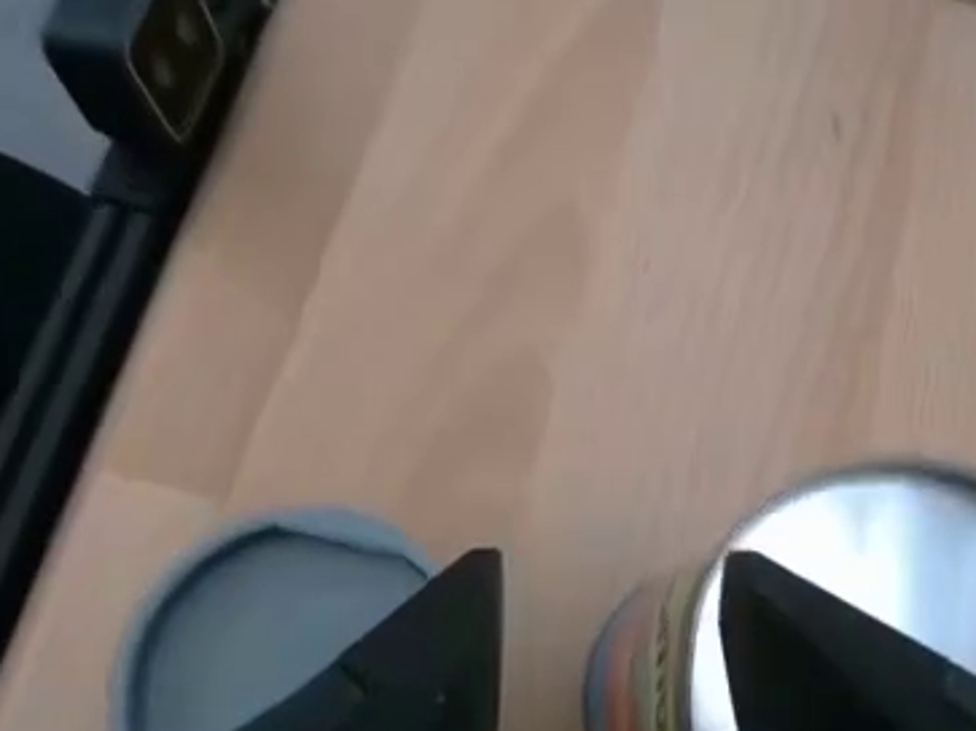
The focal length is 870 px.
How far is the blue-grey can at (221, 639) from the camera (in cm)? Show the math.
Physical size ≈ 5.4 cm
Edges: (117, 718), (379, 521)
Size in the image = √((379 - 117)² + (718 - 521)²) = 328 px
Depth = focal length × physical size / size in the image = 870 × 5.4 / 328 = 14.3 cm
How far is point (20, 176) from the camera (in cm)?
38.7
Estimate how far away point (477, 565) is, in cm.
9.7
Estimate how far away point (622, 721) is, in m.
0.158
